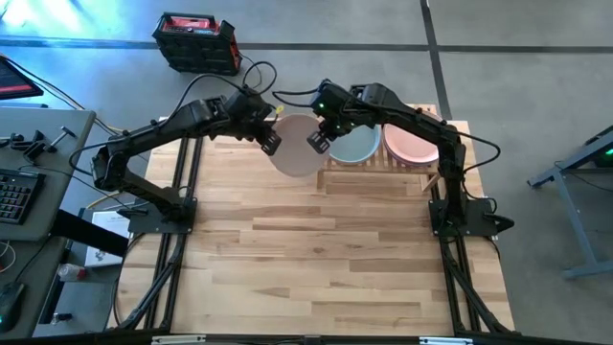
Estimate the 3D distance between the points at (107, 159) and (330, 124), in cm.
52.7
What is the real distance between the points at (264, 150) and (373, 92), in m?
0.313
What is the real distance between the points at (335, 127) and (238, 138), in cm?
24.7
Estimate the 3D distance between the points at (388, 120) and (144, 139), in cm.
51.9
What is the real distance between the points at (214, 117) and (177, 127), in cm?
8.0
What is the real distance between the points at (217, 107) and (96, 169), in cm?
29.9
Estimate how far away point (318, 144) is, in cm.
76.6
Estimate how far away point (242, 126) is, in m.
0.752
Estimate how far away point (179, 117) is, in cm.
66.5
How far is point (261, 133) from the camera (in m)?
0.808
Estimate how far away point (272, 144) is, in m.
0.777
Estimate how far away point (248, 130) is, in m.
0.773
